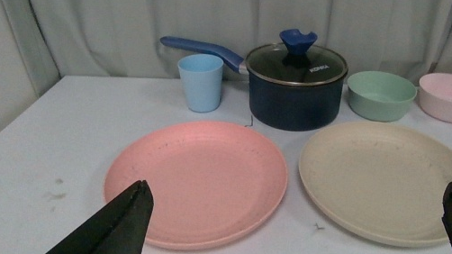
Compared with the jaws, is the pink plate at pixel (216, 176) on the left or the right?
left
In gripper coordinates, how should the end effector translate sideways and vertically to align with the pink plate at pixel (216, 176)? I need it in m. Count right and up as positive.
(-0.063, -0.250)
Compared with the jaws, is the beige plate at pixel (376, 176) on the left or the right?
right
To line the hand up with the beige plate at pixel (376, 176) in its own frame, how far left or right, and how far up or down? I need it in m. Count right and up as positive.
(0.152, -0.248)
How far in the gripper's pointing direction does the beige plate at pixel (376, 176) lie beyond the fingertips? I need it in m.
0.293
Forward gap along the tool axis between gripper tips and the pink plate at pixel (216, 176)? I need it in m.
0.296
